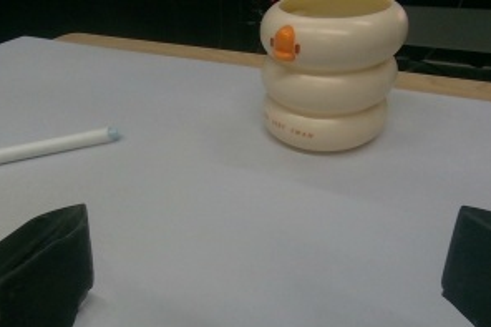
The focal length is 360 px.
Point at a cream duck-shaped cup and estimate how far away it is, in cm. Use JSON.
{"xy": [332, 39], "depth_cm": 22.6}
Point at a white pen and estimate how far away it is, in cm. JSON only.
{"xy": [12, 153], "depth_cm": 30.4}
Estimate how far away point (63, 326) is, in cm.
7.4
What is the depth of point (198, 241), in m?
0.224
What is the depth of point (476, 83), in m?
0.405
